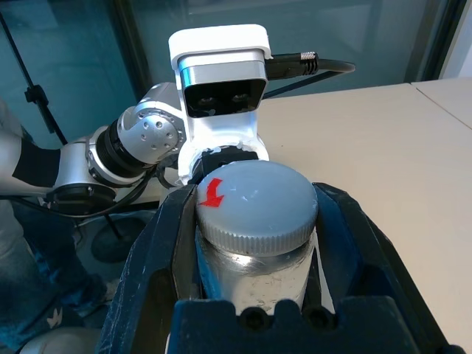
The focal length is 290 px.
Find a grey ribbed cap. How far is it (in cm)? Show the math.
Position in the image: (258, 200)
Edge pixels: (196, 208), (317, 208)
Apparent size = 317 − 196 = 121 px
Real size ≈ 4.8 cm
Distance from the camera = focal length × real size ÷ apparent size = 290 × 4.8 ÷ 121 = 11.5 cm
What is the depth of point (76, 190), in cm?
32.3
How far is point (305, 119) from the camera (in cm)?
65.3
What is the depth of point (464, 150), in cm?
50.9
